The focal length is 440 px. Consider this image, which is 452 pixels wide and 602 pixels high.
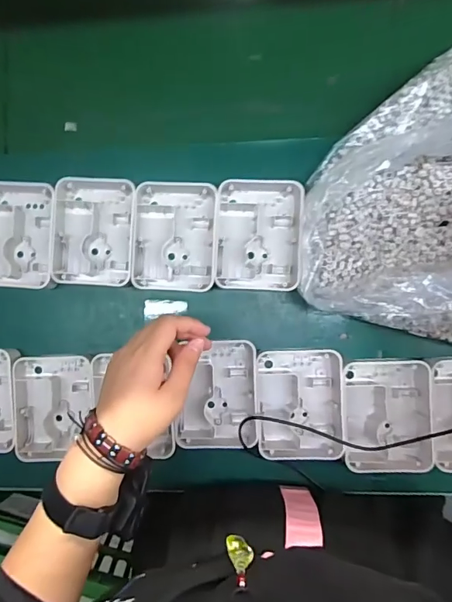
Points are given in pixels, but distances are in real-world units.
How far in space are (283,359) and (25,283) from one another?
342mm

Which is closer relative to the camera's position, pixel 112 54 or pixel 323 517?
pixel 323 517

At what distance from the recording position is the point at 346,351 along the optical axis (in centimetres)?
57.8

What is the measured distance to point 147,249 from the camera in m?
0.557

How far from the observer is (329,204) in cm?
55.2

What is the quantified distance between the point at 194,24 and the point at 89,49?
13.6 centimetres

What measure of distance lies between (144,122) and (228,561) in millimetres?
522

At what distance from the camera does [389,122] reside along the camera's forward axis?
0.553 meters

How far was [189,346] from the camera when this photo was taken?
354 millimetres

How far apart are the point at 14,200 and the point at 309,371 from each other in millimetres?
437

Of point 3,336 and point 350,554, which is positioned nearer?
point 350,554

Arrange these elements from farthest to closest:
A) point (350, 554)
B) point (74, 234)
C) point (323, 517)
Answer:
point (74, 234) > point (323, 517) > point (350, 554)

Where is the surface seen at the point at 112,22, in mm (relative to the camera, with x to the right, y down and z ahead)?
(-146, -349, 557)

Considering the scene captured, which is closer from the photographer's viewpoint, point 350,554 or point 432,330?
point 350,554

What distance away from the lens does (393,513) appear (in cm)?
51.2

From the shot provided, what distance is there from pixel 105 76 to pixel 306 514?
56.8 cm

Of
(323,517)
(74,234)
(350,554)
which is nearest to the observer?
(350,554)

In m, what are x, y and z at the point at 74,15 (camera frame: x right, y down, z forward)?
(-0.191, -0.354, 0.546)

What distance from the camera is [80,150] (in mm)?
582

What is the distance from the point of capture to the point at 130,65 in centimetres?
57.5

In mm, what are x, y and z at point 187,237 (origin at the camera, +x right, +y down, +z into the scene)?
(-52, -79, 562)

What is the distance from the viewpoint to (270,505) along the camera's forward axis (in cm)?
46.2

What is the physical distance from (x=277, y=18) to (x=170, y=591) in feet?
2.039
